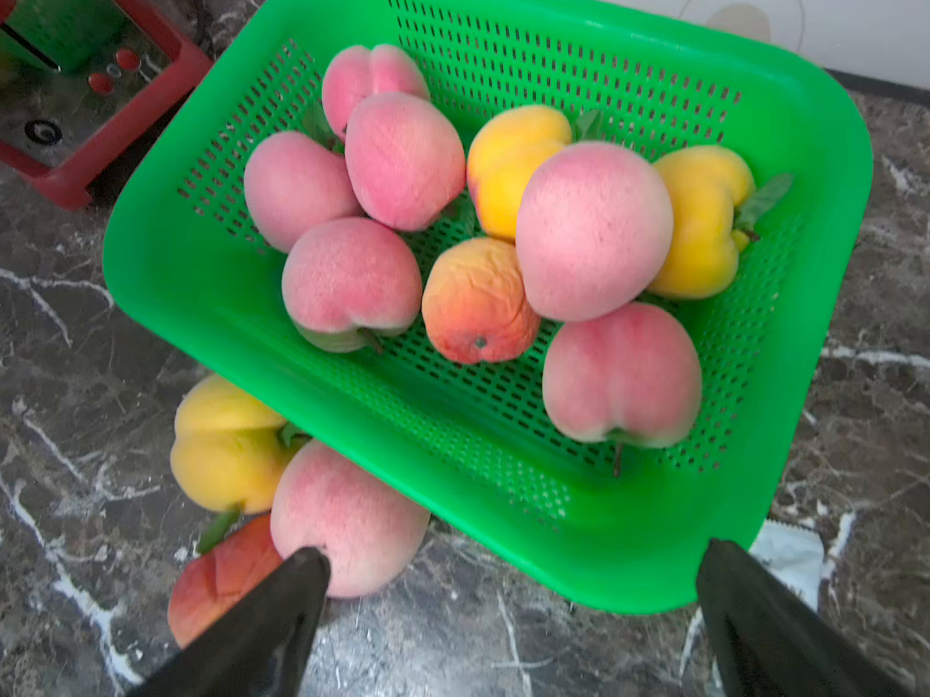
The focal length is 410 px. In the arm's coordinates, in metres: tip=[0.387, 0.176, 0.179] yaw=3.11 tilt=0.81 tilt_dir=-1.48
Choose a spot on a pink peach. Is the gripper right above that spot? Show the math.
Pink peach: at (339, 512)
Going straight down, the gripper lands at: (539, 531)
Gap right in the picture ≈ -0.097 m
Gap up in the picture ≈ 0.004 m
Picture right, in the arm's axes = (cos(yaw), sin(yaw)) = (cos(3.11), sin(3.11)) = (-1.000, 0.032)
Picture up, in the arm's axes = (-sin(yaw), cos(yaw)) = (-0.032, -1.000)
Move = gap right * picture right + gap up * picture up = -0.097 * (-1.000, 0.032) + 0.004 * (-0.032, -1.000) = (0.097, -0.007) m
Target = tip + move = (0.387, 0.176) + (0.097, -0.007) = (0.484, 0.169) m
Distance to move = sqrt(0.097^2 + (-0.007)^2) = 0.097 m
Lined up (within 0.02 m)? 0.097 >= 0.02, so no
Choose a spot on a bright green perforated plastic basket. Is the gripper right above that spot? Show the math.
Bright green perforated plastic basket: at (616, 560)
Going straight down, the gripper lands at: (539, 531)
Gap right in the picture ≈ 0.029 m
Gap up in the picture ≈ -0.009 m
Picture right, in the arm's axes = (cos(yaw), sin(yaw)) = (cos(3.11), sin(3.11)) = (-1.000, 0.032)
Picture up, in the arm's axes = (-sin(yaw), cos(yaw)) = (-0.032, -1.000)
Move = gap right * picture right + gap up * picture up = 0.029 * (-1.000, 0.032) + (-0.009) * (-0.032, -1.000) = (-0.029, 0.010) m
Target = tip + move = (0.387, 0.176) + (-0.029, 0.010) = (0.358, 0.186) m
Distance to move = sqrt((-0.029)^2 + 0.010^2) = 0.031 m
Lined up (within 0.02 m)? 0.031 >= 0.02, so no
